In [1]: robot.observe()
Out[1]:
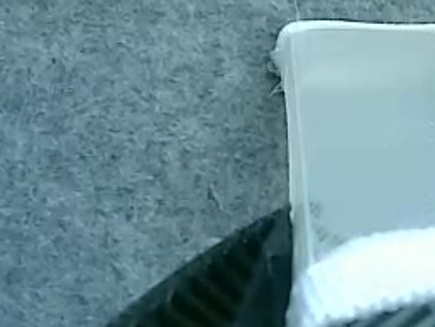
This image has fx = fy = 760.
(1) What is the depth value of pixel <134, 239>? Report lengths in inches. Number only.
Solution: 11.4
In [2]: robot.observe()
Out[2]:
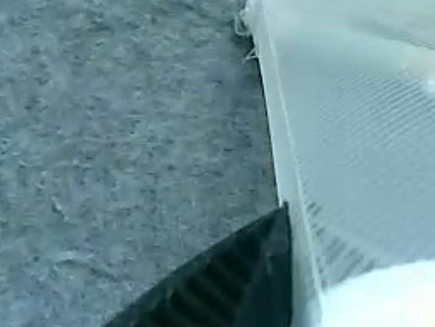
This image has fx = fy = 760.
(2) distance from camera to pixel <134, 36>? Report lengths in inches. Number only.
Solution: 11.1
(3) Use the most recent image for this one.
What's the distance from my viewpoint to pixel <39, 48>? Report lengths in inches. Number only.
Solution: 11.2
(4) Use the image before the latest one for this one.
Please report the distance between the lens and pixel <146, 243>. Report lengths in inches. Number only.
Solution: 11.4
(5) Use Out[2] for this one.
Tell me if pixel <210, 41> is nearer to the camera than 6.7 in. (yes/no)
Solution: no
